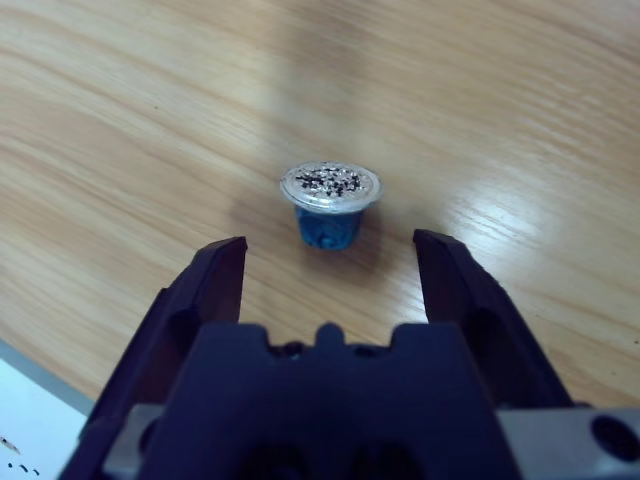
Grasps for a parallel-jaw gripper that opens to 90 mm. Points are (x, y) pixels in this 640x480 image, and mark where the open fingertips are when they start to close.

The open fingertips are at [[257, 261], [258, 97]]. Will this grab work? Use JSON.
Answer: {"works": false, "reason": "misses"}

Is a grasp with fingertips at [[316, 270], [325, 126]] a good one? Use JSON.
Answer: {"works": true}

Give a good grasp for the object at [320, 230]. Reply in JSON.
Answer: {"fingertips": [[292, 133], [372, 261]]}

